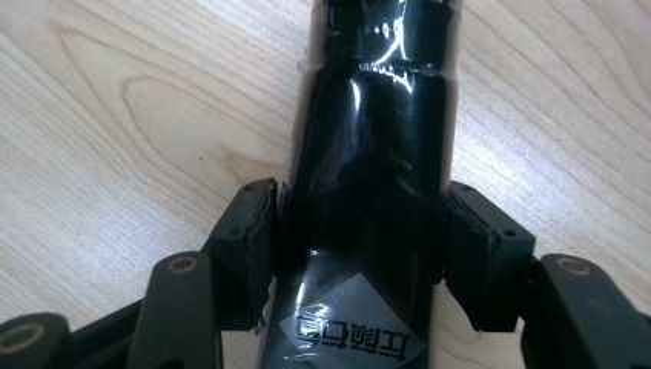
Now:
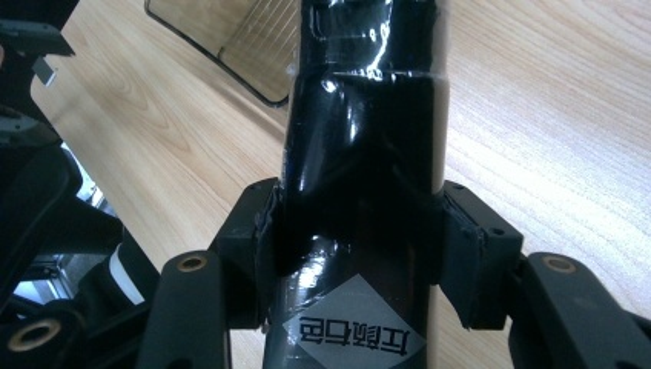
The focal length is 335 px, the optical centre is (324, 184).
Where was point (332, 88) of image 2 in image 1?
moved
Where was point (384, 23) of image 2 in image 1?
moved
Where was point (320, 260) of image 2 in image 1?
moved
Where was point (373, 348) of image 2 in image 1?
moved
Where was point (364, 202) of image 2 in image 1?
moved
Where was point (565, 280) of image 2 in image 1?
on the gripper
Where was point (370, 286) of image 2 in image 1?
moved
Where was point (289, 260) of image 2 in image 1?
on the gripper
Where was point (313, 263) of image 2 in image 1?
moved
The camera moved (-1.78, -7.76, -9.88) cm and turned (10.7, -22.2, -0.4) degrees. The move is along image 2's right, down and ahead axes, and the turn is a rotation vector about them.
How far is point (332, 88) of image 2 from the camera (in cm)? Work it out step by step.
In image 1: it moved, so can't triangulate
Depth by eye ≈ 8.0 cm
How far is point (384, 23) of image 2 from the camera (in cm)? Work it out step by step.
In image 1: it moved, so can't triangulate
Depth by eye ≈ 7.7 cm
